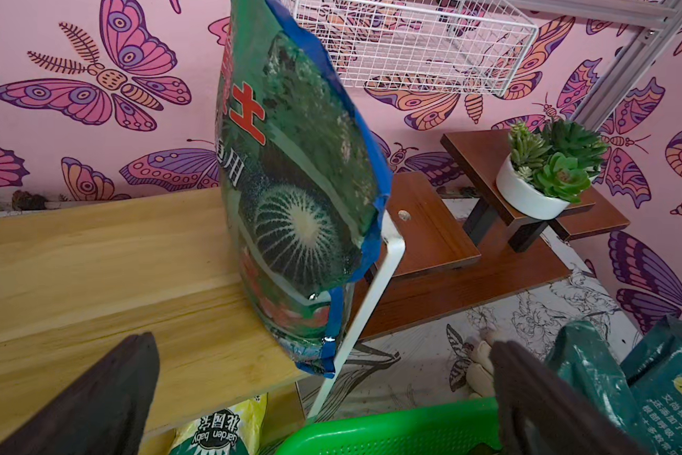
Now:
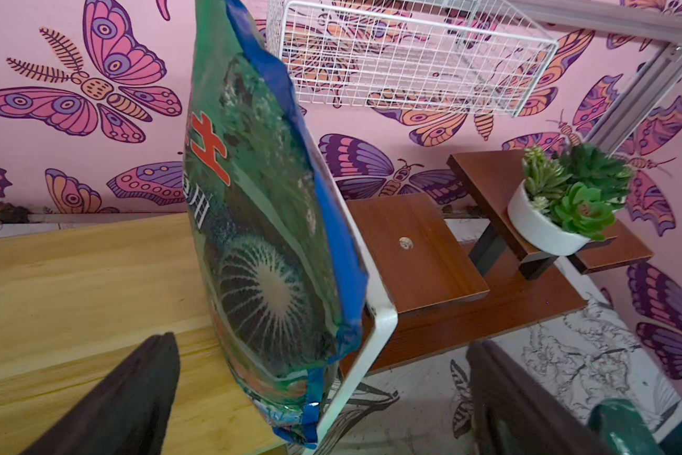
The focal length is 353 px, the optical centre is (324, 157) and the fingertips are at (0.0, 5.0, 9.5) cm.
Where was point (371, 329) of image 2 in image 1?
[385, 254]
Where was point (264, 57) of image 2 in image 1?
[300, 33]
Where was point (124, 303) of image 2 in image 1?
[158, 265]
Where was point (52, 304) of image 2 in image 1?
[95, 266]
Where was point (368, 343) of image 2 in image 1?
[382, 264]
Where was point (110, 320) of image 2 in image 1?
[147, 278]
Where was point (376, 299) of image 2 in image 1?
[387, 231]
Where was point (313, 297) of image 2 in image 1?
[339, 225]
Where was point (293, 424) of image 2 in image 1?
[313, 358]
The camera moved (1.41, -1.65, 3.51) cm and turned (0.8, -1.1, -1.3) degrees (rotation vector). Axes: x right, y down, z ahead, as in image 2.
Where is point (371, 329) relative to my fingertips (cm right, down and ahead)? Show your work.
In image 1: (385, 254)
Lens distortion: small
With the camera's turn undone = (385, 254) rotated by (-0.8, 1.1, 1.3) degrees = (390, 261)
Disparity in y = 261 - 329 = -68 px
Pixels from centre = 261 - 157 = 104 px
Depth = (focal length * move down - pixels from centre * move ahead) / disparity = (353 * (-1.65) - 104 * 3.51) / (-68) = (-582.45 - 365.04) / (-68) = -947.49 / (-68) = 13.9 cm
Right of the camera ~ 1.9 cm
Down from the camera ~ 6.3 cm
From the fingertips = (right, down, depth) - fingertips = (1.9, 6.3, 13.9) - (0.0, 5.0, 9.5) = (1.9, 1.3, 4.4) cm
Between the fingers? no
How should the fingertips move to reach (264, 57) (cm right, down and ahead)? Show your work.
In image 1: (300, 33)
Lens distortion: small
With the camera's turn undone = (300, 33) rotated by (-0.8, 1.1, 1.3) degrees = (310, 38)
Disparity in x = 310 - 264 = 46 px
Pixels from centre = 310 - 324 = -14 px
Depth = (focal length * move right - pixels from centre * move ahead) / disparity = (353 * 1.41 - (-14) * 3.51) / 46 = (497.73 - (-49.14)) / 46 = 546.87 / 46 = 11.9 cm
Right of the camera ~ -2.0 cm
Down from the camera ~ -3.2 cm
From the fingertips = (right, down, depth) - fingertips = (-2.0, -3.2, 11.9) - (0.0, 5.0, 9.5) = (-2.0, -8.2, 2.4) cm
Between the fingers? no
